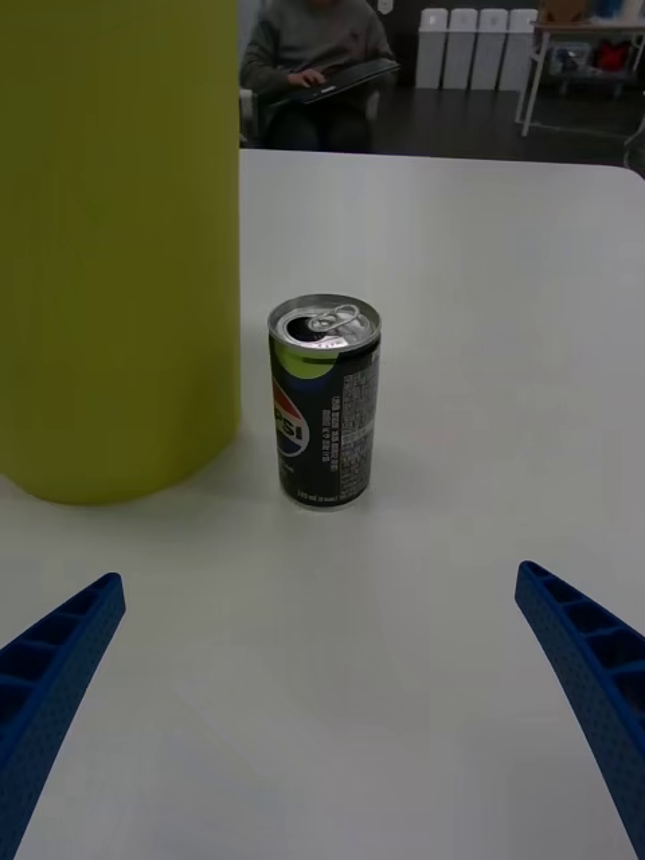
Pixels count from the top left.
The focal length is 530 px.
* **range to the green bin:** 20.6 cm
* **estimated width of the can:** 5.0 cm
* **the can depth estimate:** 23.9 cm
* **the can end-to-end length:** 11.1 cm
